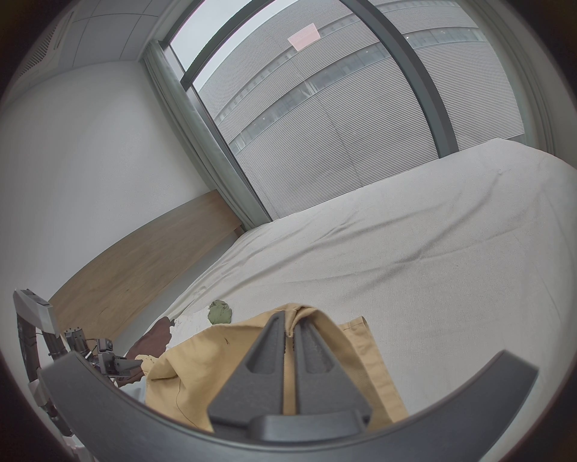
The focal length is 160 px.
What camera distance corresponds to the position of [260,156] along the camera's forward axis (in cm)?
110.4

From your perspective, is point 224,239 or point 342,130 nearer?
point 342,130

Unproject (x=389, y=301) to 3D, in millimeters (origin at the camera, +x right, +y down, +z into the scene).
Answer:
(165, 114, 214)

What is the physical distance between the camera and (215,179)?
1.166 metres

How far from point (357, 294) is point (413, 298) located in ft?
0.328

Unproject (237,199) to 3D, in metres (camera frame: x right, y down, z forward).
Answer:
(-0.407, -0.257, 1.204)

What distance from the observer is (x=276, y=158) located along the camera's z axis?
1.063m

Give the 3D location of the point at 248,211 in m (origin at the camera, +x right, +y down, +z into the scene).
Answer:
(-0.317, -0.161, 1.243)

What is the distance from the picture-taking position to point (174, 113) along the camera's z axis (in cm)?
94.9

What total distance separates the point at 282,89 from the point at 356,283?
1.164 metres

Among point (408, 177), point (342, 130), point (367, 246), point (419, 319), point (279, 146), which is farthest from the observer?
point (279, 146)

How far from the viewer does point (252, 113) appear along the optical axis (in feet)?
3.151

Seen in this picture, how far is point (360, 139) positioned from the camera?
2.623 ft

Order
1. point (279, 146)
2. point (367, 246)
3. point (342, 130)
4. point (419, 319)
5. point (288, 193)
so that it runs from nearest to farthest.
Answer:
point (419, 319)
point (367, 246)
point (342, 130)
point (279, 146)
point (288, 193)

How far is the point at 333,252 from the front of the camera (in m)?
0.424

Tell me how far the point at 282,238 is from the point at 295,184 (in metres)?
0.513

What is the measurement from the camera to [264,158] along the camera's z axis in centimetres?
109.9

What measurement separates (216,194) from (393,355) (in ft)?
4.644

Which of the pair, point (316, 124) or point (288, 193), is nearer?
point (316, 124)

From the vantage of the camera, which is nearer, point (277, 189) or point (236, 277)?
point (236, 277)

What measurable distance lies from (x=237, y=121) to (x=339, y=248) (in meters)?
1.213

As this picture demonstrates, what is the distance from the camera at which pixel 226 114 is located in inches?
40.58

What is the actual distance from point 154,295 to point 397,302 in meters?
1.082
